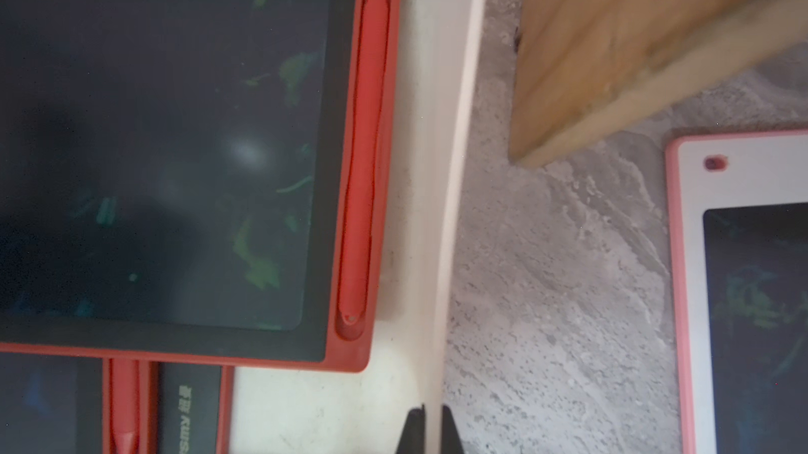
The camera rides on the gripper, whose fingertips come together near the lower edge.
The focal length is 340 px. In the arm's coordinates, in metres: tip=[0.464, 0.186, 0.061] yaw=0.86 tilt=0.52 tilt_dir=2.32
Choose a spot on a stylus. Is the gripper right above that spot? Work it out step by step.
Stylus: pixel (372, 50)
Going straight down, the gripper lands at: (420, 372)
Gap right in the picture ≈ -0.019 m
Gap up in the picture ≈ 0.112 m
Picture right, in the arm's axes = (cos(yaw), sin(yaw)) = (cos(0.86), sin(0.86)) = (0.652, 0.758)
Picture up, in the arm's axes = (-sin(yaw), cos(yaw)) = (-0.758, 0.652)
Move = gap right · picture right + gap up · picture up = -0.019 · (0.652, 0.758) + 0.112 · (-0.758, 0.652) = (-0.097, 0.059) m
Goal = tip + move = (0.464, 0.186) + (-0.097, 0.059) = (0.367, 0.245) m
Distance to move = √((-0.097)² + 0.059²) = 0.114 m
Lined up (within 0.02 m)? 0.114 ≥ 0.02, so no
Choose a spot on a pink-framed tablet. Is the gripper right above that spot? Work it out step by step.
Pink-framed tablet: pixel (788, 207)
Going straight down, the gripper lands at: (420, 372)
Gap right in the picture ≈ 0.157 m
Gap up in the picture ≈ 0.065 m
Picture right, in the arm's axes = (cos(yaw), sin(yaw)) = (cos(0.86), sin(0.86)) = (0.652, 0.758)
Picture up, in the arm's axes = (-sin(yaw), cos(yaw)) = (-0.758, 0.652)
Move = gap right · picture right + gap up · picture up = 0.157 · (0.652, 0.758) + 0.065 · (-0.758, 0.652) = (0.053, 0.161) m
Goal = tip + move = (0.464, 0.186) + (0.053, 0.161) = (0.517, 0.347) m
Distance to move = √(0.053² + 0.161²) = 0.169 m
Lined up (within 0.02 m)? 0.169 ≥ 0.02, so no
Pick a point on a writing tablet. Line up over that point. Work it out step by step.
Writing tablet: pixel (147, 79)
Going straight down, the gripper lands at: (420, 372)
Gap right in the picture ≈ -0.093 m
Gap up in the picture ≈ 0.101 m
Picture right, in the arm's axes = (cos(yaw), sin(yaw)) = (cos(0.86), sin(0.86)) = (0.652, 0.758)
Picture up, in the arm's axes = (-sin(yaw), cos(yaw)) = (-0.758, 0.652)
Move = gap right · picture right + gap up · picture up = -0.093 · (0.652, 0.758) + 0.101 · (-0.758, 0.652) = (-0.137, -0.005) m
Goal = tip + move = (0.464, 0.186) + (-0.137, -0.005) = (0.327, 0.181) m
Distance to move = √((-0.137)² + (-0.005)²) = 0.137 m
Lined up before moving (within 0.02 m)? 0.137 ≥ 0.02, so no
